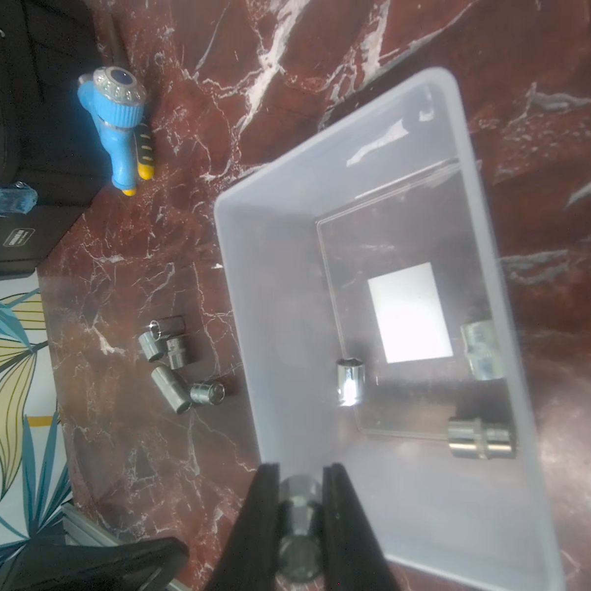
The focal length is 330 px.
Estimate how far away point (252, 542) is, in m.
0.07
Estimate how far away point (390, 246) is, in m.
0.18
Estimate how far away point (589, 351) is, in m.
0.14
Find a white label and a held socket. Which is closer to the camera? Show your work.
White label: pixel (409, 311), depth ≈ 17.8 cm
Held socket: pixel (298, 511), depth ≈ 7.5 cm
Compare the depths: 7.5 < 17.8
Closer to the camera: held socket
